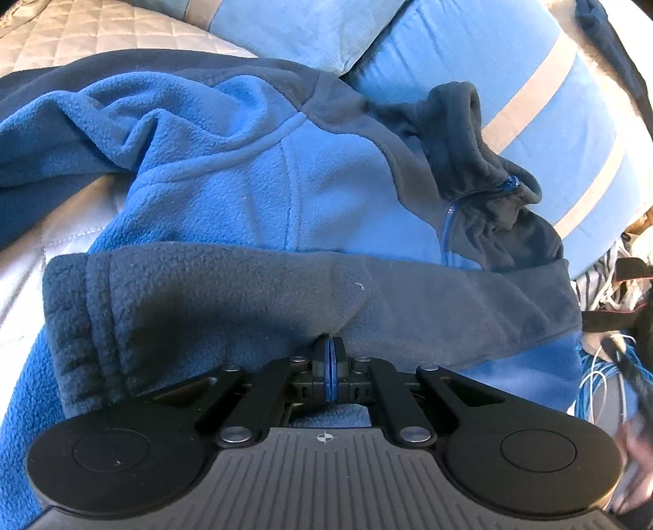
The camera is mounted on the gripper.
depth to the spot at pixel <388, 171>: 21.7 cm
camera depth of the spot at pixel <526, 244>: 34.3 cm
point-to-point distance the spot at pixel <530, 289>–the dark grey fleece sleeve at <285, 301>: 32.0 cm
